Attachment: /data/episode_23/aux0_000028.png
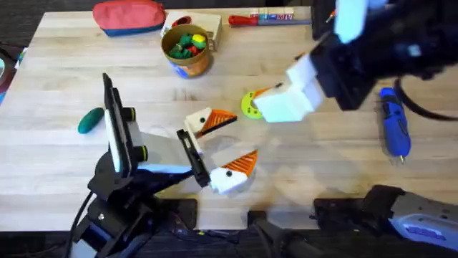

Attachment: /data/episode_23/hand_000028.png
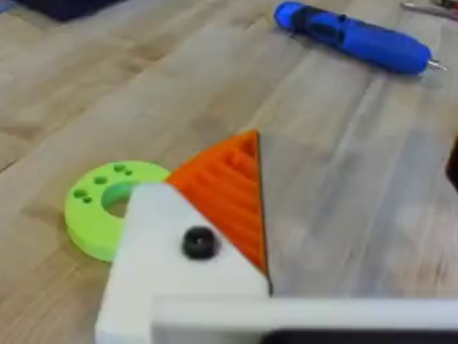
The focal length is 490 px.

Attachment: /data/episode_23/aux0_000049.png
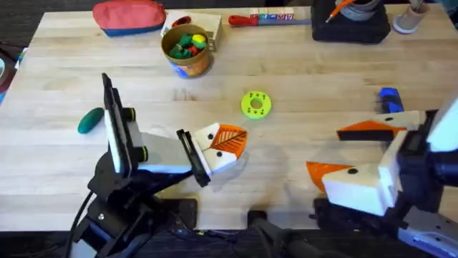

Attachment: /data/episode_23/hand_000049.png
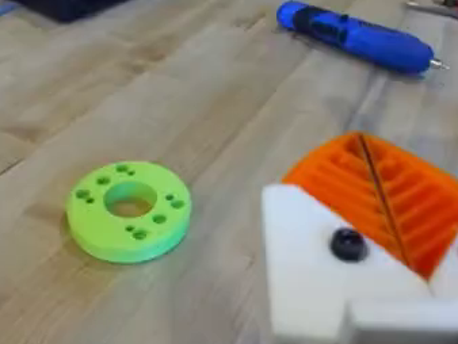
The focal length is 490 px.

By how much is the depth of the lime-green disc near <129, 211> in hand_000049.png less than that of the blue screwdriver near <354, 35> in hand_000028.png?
23.7 centimetres
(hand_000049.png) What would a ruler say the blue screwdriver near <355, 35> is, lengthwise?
20.7 centimetres
